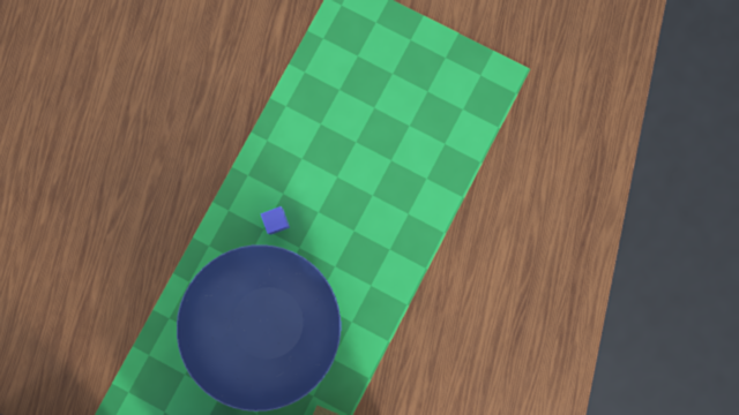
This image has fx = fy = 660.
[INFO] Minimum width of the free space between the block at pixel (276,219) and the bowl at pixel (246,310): 2.2 centimetres
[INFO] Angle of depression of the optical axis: 84 degrees
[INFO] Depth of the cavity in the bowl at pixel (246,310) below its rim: 6.0 centimetres
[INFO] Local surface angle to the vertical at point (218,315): 59 degrees
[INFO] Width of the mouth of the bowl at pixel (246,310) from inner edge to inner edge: 16.6 centimetres
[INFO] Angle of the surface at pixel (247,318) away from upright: 90 degrees
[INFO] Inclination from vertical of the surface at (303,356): 58 degrees
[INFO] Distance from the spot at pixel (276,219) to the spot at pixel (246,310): 10.8 centimetres
